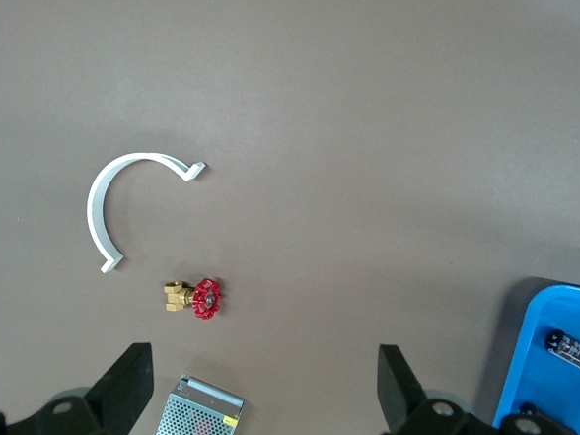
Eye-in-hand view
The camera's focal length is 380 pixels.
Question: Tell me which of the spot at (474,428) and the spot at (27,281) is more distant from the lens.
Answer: The spot at (27,281).

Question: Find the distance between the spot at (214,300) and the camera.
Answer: 49.4 cm.

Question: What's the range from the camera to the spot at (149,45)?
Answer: 48.1 cm.

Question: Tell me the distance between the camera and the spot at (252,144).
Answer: 48.3 cm.

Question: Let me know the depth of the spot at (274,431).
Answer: 53.5 cm.

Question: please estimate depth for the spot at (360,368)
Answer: 50.7 cm.

